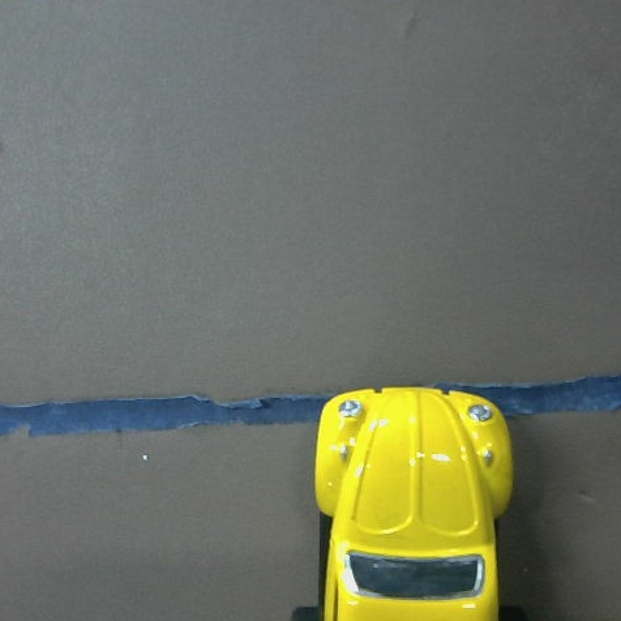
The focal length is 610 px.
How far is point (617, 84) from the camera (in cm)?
16.7
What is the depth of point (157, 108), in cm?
17.3
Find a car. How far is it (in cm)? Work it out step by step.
Pixel: (411, 459)
Edges: (317, 502), (497, 516)
Apparent size = √((497 − 317)² + (516 − 502)²) = 181 px
Physical size ≈ 4.0 cm
Depth = focal length × physical size ÷ apparent size = 610 × 4.0 ÷ 181 = 13.5 cm
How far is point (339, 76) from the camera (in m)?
0.17
